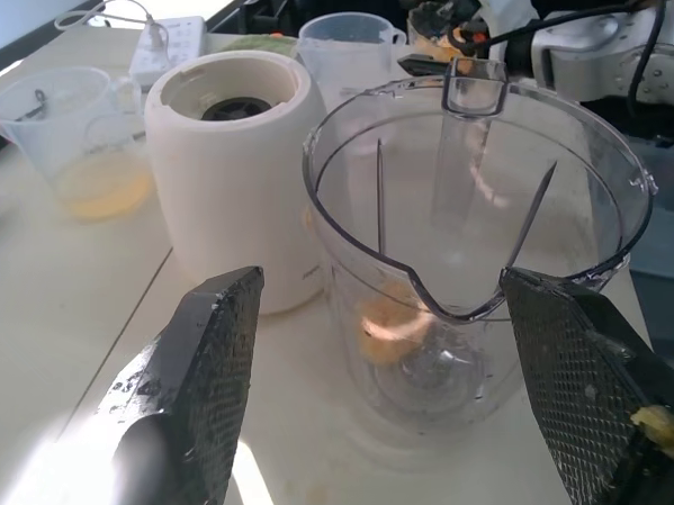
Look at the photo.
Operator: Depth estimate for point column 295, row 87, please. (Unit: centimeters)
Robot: Approximately 27.9 cm.
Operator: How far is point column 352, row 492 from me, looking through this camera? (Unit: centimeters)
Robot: Roughly 25.9 cm.
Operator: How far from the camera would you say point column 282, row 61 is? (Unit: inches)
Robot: It's 11.5 in away.
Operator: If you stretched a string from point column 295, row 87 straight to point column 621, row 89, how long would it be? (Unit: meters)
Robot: I get 0.251 m.
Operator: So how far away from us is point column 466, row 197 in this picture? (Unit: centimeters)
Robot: It's roughly 25.3 cm from the lens.
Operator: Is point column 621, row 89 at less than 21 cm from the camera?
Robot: no
